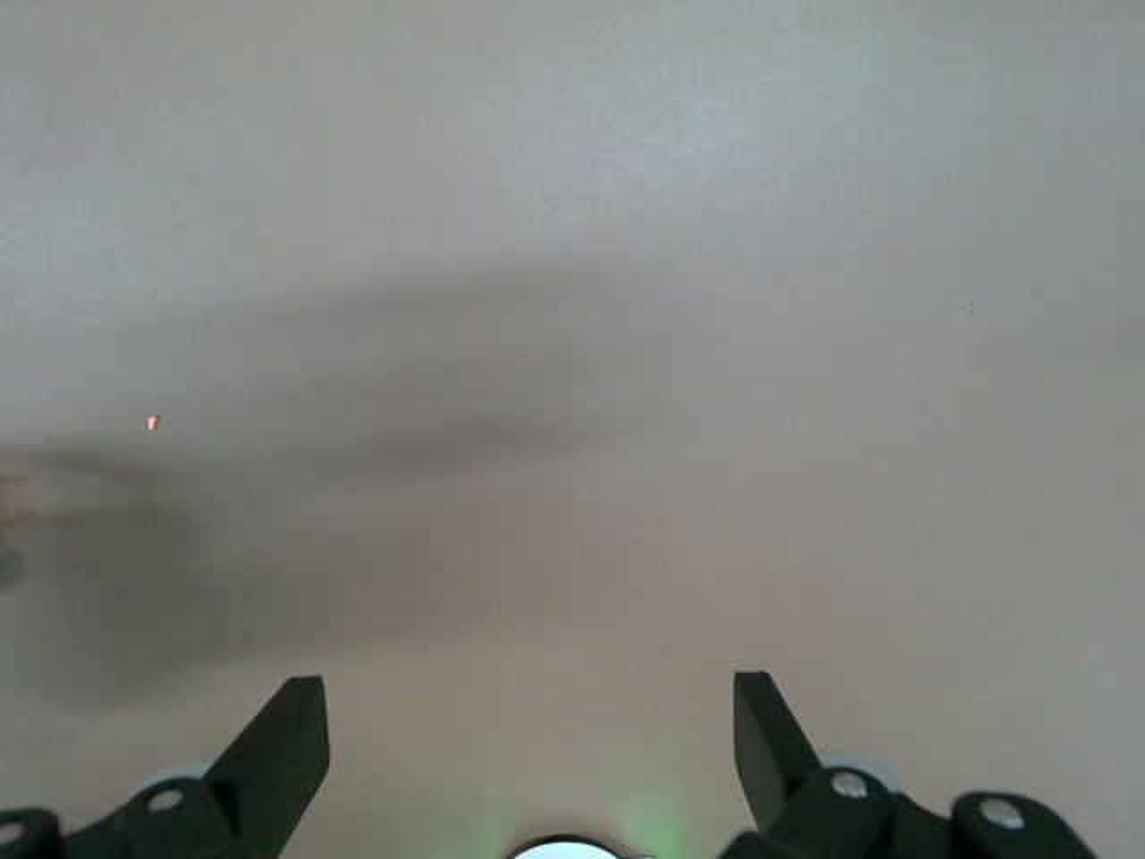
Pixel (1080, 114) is 0 inches above the tabletop.
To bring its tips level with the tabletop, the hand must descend 15 inches.
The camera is 21 inches above the tabletop.
